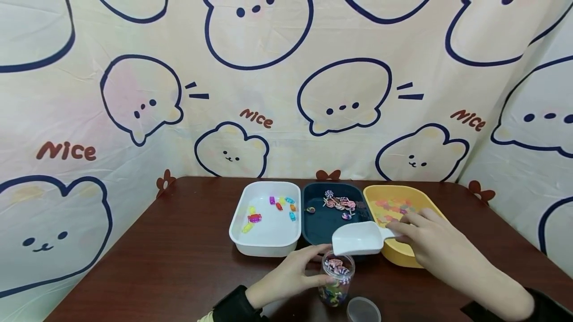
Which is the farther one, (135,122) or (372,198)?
(372,198)

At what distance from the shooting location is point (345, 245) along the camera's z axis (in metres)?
0.353

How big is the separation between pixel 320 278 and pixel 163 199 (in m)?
0.576

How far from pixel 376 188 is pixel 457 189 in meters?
0.304

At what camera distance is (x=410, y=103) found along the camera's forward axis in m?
0.637

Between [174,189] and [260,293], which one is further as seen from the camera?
[174,189]

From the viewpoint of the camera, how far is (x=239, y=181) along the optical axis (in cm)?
80.0

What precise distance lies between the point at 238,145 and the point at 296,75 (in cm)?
30.8

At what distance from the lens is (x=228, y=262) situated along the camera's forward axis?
0.493 metres

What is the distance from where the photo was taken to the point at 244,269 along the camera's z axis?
474 millimetres

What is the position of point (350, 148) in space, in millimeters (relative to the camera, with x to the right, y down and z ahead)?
(247, -52, 724)

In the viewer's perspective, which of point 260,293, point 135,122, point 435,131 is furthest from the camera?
point 435,131

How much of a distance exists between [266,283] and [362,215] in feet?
1.160

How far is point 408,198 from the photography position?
2.015 ft

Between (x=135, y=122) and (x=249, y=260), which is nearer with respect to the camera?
(x=249, y=260)

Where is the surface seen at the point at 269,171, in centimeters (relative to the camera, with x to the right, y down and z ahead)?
(-3.2, 3.9, 78.7)

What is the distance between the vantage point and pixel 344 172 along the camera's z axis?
763 millimetres

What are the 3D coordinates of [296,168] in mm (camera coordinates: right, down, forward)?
(68, 26, 777)

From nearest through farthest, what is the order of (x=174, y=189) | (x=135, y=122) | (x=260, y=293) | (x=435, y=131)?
1. (x=260, y=293)
2. (x=135, y=122)
3. (x=435, y=131)
4. (x=174, y=189)

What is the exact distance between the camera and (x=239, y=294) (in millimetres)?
322

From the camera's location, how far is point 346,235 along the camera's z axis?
36.5cm

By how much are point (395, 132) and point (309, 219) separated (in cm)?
40.6

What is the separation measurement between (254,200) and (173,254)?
0.851ft
